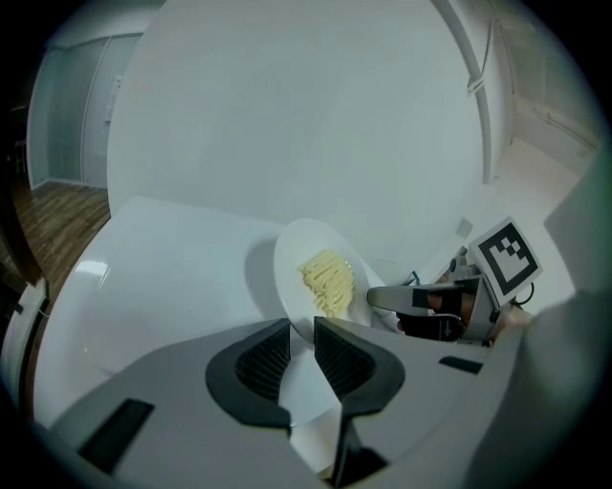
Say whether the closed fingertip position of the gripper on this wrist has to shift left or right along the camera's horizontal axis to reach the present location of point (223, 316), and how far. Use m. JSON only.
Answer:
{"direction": "left", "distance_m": 0.073}

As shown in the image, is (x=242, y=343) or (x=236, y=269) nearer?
(x=242, y=343)

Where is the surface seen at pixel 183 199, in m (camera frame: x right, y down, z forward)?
(-0.207, -0.080, 0.196)

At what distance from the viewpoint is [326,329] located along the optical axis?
88 millimetres

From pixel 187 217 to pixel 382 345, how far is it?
247 mm

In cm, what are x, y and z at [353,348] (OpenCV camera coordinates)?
(2.5, 5.3, 6.4)

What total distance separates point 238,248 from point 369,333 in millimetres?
161

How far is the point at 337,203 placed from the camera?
31.6cm

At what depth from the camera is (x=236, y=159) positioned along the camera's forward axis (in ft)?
0.652

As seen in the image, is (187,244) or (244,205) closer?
(187,244)

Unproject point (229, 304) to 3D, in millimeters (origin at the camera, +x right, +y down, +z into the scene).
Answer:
(-64, 50, 110)

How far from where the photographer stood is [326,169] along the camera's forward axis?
0.851 ft

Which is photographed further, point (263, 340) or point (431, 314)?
point (431, 314)

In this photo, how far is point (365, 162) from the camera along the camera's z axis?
0.275 metres

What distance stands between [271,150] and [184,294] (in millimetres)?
230

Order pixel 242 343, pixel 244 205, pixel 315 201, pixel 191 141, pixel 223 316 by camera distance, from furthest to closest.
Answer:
1. pixel 315 201
2. pixel 244 205
3. pixel 191 141
4. pixel 223 316
5. pixel 242 343

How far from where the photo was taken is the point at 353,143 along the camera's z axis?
0.792 feet

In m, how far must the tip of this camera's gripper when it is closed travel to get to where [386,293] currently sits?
0.093

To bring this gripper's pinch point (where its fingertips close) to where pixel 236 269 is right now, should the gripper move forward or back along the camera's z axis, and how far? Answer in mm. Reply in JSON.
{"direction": "forward", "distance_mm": 33}

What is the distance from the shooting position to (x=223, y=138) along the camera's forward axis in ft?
0.562

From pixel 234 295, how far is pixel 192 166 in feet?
0.698

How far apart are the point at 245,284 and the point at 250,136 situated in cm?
21.5

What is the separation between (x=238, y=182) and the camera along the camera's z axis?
220 mm

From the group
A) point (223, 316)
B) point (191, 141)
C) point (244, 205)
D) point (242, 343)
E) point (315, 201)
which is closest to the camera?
point (242, 343)

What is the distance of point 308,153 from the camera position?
22.9cm

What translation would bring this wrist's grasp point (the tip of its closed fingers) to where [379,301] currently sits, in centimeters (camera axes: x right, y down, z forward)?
(7.9, 1.2, 4.4)

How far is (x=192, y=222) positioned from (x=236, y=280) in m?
0.113
